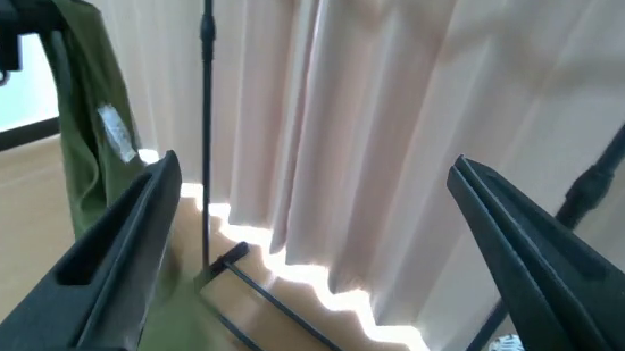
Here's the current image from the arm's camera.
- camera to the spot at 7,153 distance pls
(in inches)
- Maybe 60.7 inches.
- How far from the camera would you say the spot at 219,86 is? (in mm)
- 1098 millimetres from the camera.
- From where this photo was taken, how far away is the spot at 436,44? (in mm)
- About 743 millimetres from the camera.
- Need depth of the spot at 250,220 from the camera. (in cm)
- About 130.6 centimetres from the camera.
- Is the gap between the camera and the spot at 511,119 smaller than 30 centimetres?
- no
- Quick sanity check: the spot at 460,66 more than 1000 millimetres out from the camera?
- no
